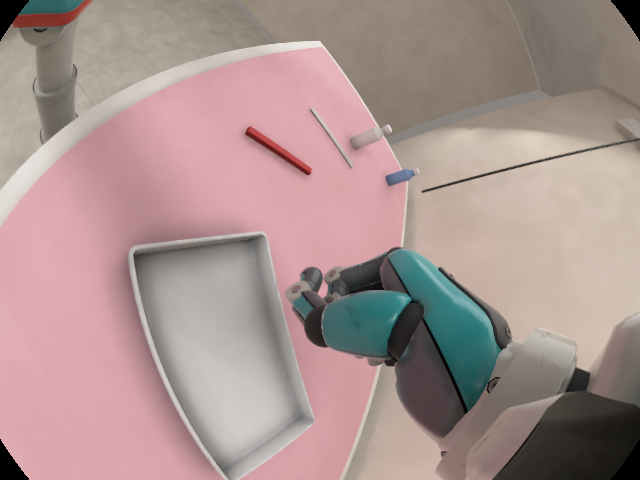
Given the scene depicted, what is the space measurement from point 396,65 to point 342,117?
2553mm

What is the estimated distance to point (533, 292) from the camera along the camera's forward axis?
0.440 m

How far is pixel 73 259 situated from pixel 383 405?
2.419 feet

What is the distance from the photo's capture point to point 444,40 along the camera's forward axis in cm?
168.2

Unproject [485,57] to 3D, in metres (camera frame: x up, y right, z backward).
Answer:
(2.240, 2.032, -1.598)

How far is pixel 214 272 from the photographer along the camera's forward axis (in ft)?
0.873

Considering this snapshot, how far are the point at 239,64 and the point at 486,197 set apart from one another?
0.994 meters

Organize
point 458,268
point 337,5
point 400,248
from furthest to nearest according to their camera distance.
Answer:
1. point 337,5
2. point 458,268
3. point 400,248

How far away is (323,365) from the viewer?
0.387 meters

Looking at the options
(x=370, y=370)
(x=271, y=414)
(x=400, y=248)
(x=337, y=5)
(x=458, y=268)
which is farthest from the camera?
(x=337, y=5)

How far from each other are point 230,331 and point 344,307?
257mm

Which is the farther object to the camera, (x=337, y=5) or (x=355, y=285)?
(x=337, y=5)

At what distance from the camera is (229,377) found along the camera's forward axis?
0.244 meters

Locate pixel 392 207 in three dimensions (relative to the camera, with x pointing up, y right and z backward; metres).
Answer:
(0.121, 0.270, -0.812)

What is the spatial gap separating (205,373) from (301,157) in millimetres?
421

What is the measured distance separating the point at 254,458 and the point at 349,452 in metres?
0.324

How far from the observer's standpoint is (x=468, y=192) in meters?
0.866

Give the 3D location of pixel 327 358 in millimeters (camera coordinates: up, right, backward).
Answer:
(-230, 15, -399)

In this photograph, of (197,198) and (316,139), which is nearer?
(197,198)

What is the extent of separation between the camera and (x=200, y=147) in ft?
0.914

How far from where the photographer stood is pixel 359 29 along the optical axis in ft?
6.373

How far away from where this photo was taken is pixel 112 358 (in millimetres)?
145

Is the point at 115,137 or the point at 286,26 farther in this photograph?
the point at 286,26
